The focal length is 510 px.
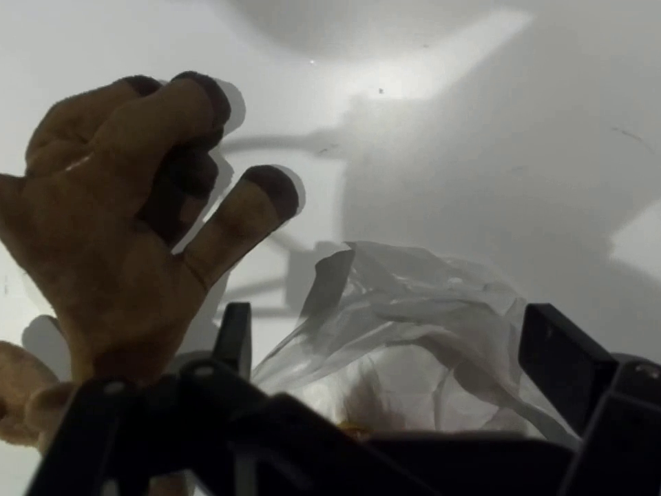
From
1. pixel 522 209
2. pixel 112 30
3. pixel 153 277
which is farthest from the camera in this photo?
pixel 522 209

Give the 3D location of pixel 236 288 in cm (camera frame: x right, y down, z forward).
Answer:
(-5.2, 2.2, 27.7)

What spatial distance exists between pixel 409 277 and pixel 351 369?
0.218ft

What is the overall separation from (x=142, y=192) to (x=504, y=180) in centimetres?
20.3

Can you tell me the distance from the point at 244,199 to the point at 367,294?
77mm

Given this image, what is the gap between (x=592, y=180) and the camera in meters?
0.308

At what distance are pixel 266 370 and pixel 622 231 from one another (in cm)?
22.4

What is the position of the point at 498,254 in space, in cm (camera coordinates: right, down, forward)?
(9.7, 0.4, 30.0)

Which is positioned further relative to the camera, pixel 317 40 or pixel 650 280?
pixel 650 280

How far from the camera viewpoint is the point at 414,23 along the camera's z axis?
0.953 ft

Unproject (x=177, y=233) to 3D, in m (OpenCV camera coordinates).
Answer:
(-0.078, -0.007, 0.251)

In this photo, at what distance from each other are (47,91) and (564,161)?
0.962ft

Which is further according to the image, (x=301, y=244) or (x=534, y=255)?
(x=534, y=255)

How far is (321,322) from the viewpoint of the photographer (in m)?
0.238

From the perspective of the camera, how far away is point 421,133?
29.3cm

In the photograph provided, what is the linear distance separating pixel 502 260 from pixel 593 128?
0.094 m

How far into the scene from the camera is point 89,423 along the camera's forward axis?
0.092m

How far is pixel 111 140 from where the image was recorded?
197 mm

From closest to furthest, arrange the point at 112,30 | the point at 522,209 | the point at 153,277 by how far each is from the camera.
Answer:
1. the point at 153,277
2. the point at 112,30
3. the point at 522,209

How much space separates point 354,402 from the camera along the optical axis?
28.2 cm

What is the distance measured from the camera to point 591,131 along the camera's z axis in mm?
307

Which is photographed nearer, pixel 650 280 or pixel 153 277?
pixel 153 277

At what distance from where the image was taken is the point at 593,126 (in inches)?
12.10
